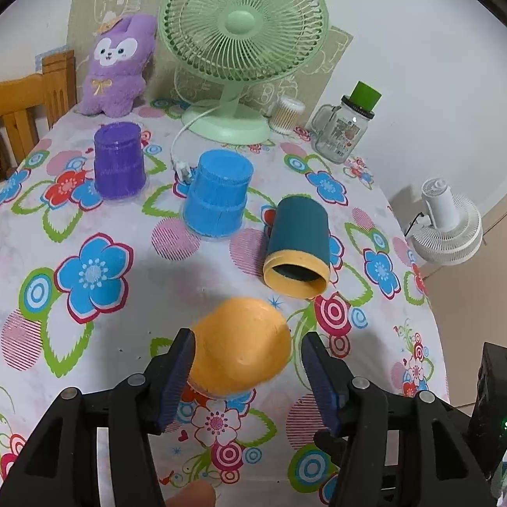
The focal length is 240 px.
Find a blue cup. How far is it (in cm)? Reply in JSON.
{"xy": [218, 199], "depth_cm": 21.5}
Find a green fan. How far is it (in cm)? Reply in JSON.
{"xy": [239, 70], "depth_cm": 23.7}
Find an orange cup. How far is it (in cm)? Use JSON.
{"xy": [241, 346], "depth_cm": 12.5}
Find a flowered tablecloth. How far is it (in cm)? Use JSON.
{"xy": [87, 332], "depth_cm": 17.4}
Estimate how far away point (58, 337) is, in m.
0.16
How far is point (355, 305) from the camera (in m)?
0.27
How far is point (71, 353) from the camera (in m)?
0.16
